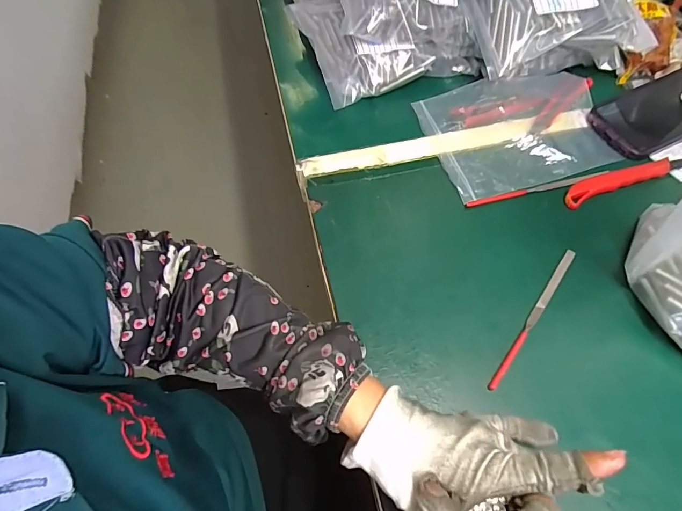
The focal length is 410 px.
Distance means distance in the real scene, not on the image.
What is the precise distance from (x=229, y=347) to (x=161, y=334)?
2.01 inches

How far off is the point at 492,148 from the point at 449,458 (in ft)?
1.095

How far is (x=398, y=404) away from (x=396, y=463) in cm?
3.4

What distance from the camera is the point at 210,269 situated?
0.998 feet

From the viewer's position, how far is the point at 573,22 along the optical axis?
0.453 meters

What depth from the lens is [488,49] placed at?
1.578 feet

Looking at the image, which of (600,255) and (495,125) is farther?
(495,125)

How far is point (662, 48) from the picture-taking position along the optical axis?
502 mm

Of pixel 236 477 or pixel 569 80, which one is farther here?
pixel 569 80

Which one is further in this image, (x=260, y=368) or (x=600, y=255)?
(x=600, y=255)

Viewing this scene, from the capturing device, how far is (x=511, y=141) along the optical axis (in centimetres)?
45.3

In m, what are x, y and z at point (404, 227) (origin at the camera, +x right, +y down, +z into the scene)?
(0.061, -0.027, 0.397)

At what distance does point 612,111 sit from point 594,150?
28.4cm

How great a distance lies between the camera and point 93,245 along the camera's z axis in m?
0.266

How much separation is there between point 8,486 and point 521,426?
289mm

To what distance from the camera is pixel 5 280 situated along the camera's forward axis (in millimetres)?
204

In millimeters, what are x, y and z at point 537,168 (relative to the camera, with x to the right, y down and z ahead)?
(207, -92, 430)

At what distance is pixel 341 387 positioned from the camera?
0.847ft

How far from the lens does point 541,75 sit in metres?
0.503

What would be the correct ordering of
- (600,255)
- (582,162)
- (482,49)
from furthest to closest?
(482,49) > (582,162) > (600,255)

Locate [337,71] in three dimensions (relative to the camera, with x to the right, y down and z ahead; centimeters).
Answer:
(-0.4, -22.7, 50.5)

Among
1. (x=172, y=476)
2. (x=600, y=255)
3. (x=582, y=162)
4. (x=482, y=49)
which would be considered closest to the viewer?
(x=172, y=476)

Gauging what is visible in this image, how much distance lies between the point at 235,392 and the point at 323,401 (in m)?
0.358
